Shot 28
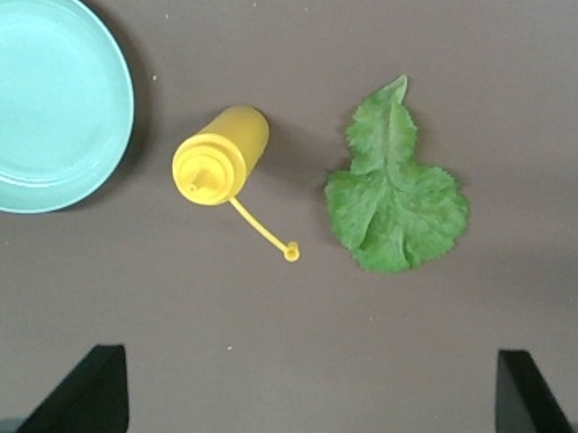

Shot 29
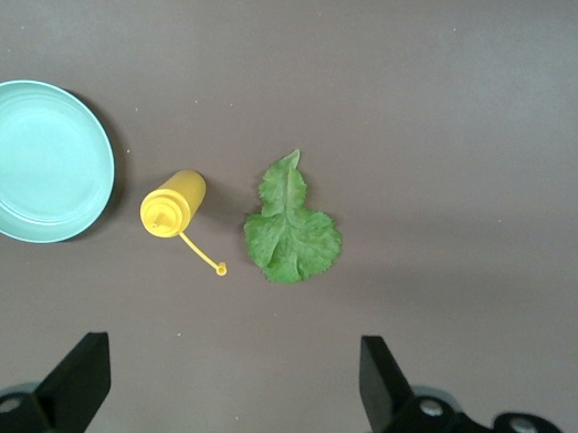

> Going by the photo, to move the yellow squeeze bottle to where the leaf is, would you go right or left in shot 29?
right
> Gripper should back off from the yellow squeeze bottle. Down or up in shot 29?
down
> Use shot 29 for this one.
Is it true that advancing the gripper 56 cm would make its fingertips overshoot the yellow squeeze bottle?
yep
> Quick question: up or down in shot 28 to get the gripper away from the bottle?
down
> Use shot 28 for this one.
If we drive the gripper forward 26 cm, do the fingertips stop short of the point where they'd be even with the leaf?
yep
